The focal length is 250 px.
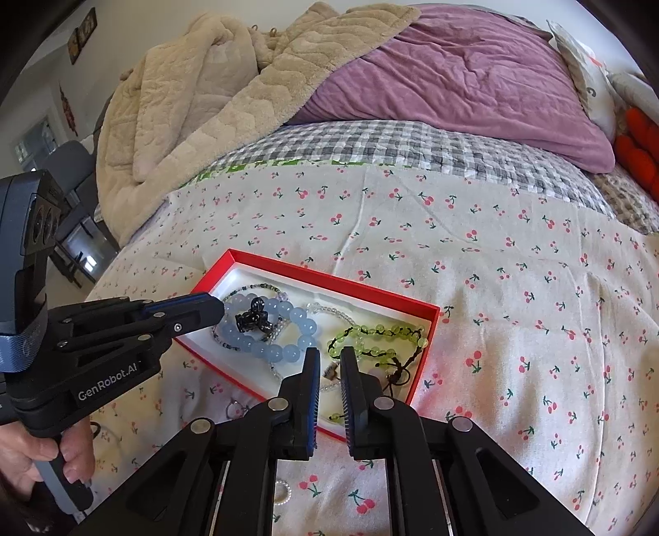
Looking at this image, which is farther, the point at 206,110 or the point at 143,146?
the point at 206,110

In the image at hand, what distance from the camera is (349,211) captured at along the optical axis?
290 millimetres

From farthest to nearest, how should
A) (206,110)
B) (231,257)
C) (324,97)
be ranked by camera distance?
(206,110)
(324,97)
(231,257)

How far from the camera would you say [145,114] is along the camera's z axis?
0.419m

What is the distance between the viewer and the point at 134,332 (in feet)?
0.318

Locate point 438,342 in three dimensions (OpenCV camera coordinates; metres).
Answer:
(0.083, 0.040, 0.180)

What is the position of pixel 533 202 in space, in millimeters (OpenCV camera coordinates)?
(241, -104, 216)

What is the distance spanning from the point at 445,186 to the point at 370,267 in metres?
0.142

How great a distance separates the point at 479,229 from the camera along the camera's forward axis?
23.9 centimetres

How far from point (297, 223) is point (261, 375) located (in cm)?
19.7

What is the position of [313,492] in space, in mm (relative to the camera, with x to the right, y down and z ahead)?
(-11, 133, 127)

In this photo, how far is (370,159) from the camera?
0.303 metres

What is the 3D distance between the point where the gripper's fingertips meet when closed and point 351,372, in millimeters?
35

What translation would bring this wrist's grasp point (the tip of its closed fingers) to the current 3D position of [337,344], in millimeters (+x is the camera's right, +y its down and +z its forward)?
(3, -2, 27)

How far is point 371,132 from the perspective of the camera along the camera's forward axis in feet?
1.145

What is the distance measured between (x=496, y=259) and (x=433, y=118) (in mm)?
365

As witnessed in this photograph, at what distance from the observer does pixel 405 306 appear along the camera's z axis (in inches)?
6.04

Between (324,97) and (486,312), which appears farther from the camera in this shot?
(324,97)

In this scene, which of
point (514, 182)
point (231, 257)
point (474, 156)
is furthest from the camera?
point (474, 156)

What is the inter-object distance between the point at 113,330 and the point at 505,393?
239 millimetres

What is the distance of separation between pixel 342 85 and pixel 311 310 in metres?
0.497

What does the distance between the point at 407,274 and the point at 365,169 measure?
154 mm

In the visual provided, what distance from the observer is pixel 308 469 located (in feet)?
0.454

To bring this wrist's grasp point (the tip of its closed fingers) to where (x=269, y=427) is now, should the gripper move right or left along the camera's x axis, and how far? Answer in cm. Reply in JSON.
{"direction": "left", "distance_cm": 1.9}

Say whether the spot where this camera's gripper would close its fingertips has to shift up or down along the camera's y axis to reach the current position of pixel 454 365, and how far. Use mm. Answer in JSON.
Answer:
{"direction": "down", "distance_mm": 19}

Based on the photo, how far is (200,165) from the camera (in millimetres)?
422
